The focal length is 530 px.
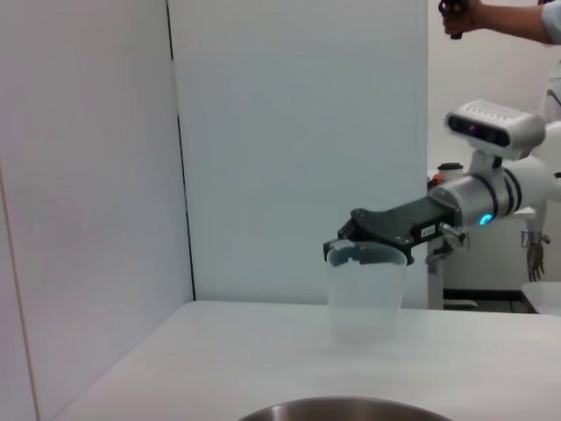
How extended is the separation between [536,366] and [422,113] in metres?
0.364

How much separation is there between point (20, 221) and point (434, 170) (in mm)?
2123

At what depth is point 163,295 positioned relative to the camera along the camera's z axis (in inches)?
33.13

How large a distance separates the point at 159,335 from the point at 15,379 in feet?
0.891

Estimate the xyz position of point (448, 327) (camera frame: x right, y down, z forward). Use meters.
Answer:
(0.242, 0.160, 0.748)

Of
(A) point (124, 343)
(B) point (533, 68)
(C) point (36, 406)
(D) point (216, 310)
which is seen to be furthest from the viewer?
(B) point (533, 68)

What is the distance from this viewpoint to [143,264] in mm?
777

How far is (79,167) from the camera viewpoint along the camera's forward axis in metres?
0.631

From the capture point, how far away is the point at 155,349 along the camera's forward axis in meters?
0.747

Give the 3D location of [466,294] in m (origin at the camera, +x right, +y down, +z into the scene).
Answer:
(0.935, 0.397, 2.621)

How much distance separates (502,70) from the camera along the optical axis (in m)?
2.371

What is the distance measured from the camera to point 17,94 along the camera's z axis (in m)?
0.534

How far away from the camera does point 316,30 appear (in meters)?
0.786

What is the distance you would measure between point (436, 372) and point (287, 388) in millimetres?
176

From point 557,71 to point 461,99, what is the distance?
1.714 feet

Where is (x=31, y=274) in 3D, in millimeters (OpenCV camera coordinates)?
(-251, 63, 557)

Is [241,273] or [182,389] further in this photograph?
[241,273]

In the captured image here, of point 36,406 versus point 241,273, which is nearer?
point 36,406

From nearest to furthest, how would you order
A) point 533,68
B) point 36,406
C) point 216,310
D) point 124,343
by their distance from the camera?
point 36,406
point 124,343
point 216,310
point 533,68

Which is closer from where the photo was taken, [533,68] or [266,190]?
[266,190]

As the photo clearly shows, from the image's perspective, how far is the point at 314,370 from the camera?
25.75 inches

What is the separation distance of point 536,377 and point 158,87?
63.6 centimetres

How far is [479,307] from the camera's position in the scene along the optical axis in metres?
2.600
